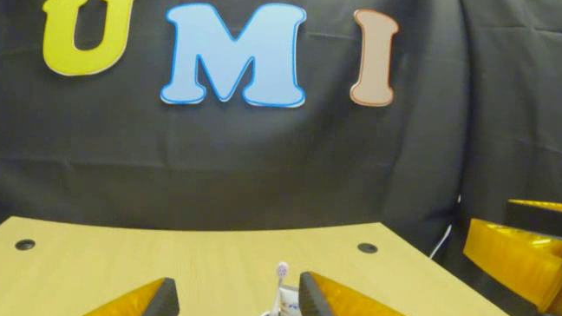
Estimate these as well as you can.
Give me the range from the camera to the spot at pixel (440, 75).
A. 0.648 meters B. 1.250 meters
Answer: A.
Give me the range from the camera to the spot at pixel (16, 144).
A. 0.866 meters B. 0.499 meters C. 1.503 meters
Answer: B.
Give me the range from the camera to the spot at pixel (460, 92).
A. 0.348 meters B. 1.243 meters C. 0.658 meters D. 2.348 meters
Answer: C.
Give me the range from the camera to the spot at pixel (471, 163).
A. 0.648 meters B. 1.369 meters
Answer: A.
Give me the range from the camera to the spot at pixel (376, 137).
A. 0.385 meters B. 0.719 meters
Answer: B.
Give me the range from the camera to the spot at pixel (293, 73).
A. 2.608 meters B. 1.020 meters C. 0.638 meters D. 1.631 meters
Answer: C.
